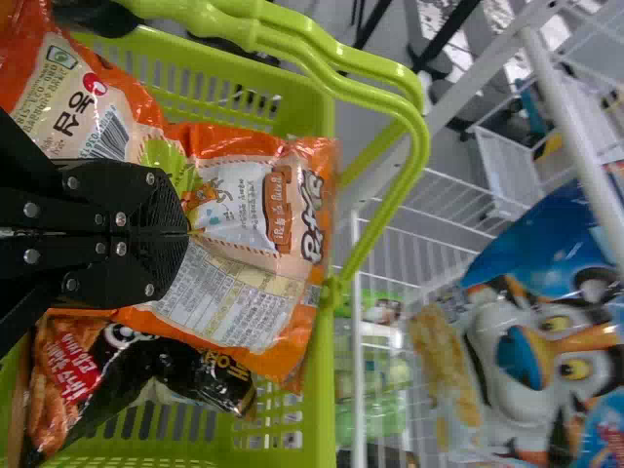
The image puts the point at column 456, row 416 at a depth of 37.2 cm.
The image puts the point at column 107, row 251 at a depth of 12.7 cm.
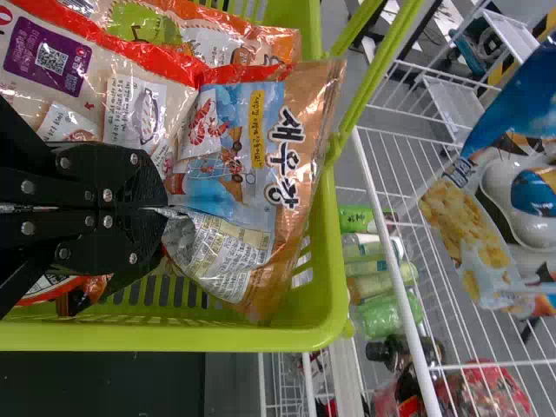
The image puts the point at column 466, row 255 at a depth of 38.8 cm.
The image puts the point at column 500, row 74 at a depth of 194.3 cm.
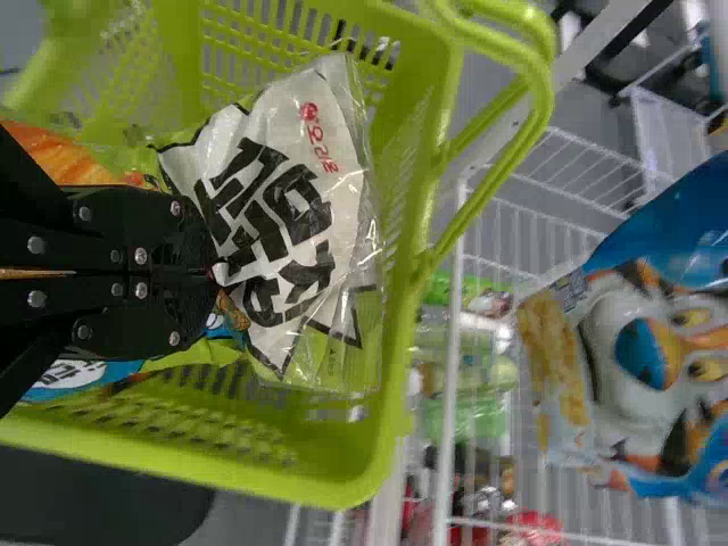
The image puts the point at column 705, row 300 at a depth of 32.3 cm.
The image puts the point at column 567, row 17 at a depth of 201.6 cm.
